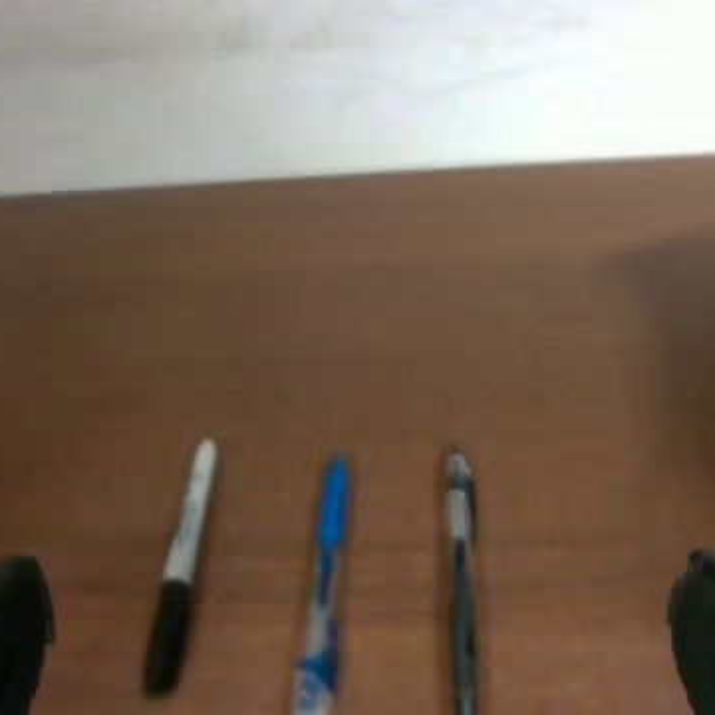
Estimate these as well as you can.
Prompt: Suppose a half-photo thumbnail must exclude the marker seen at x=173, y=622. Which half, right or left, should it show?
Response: right

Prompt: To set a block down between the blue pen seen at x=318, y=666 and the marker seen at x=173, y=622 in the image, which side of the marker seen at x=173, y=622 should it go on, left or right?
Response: right

